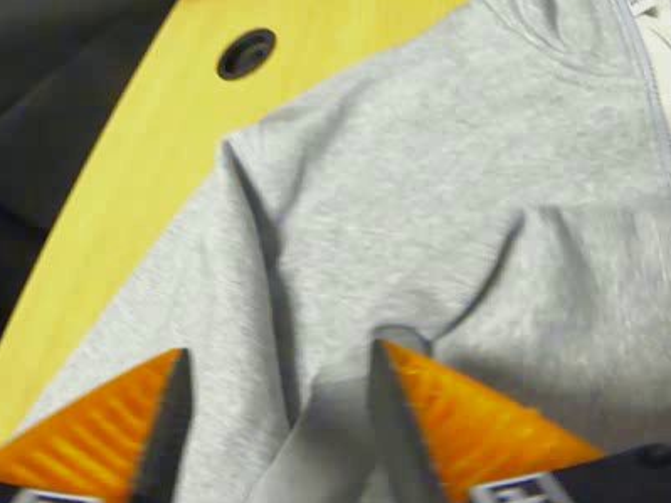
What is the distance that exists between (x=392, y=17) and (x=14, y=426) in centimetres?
39.8

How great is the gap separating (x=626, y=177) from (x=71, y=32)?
0.48 metres

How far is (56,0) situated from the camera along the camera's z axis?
0.39 m

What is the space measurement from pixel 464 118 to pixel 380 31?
0.374 feet

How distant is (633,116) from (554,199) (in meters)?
0.06

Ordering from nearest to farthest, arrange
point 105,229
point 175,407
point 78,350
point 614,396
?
point 175,407 < point 614,396 < point 78,350 < point 105,229

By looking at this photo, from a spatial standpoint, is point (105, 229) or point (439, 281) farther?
point (105, 229)

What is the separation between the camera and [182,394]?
0.424 ft

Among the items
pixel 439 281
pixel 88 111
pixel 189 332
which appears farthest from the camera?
pixel 88 111

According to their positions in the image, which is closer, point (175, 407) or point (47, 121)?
point (175, 407)

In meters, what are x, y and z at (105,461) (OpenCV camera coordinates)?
(-0.041, 0.048, 0.090)

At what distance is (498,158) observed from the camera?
0.784 feet

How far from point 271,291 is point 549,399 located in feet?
0.46

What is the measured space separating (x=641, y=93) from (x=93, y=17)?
0.46 m

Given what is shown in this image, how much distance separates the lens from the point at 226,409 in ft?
0.70

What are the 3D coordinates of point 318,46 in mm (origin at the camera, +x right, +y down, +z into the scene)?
(-9, -156, 341)

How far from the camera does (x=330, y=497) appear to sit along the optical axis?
0.589ft

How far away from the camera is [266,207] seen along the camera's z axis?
0.919ft

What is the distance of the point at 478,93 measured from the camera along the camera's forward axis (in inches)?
9.91

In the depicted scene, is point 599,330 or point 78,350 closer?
point 599,330

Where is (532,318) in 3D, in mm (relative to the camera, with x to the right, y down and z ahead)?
(72, 31, 191)

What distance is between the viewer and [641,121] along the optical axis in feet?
0.68

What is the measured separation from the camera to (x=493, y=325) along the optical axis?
19.6cm
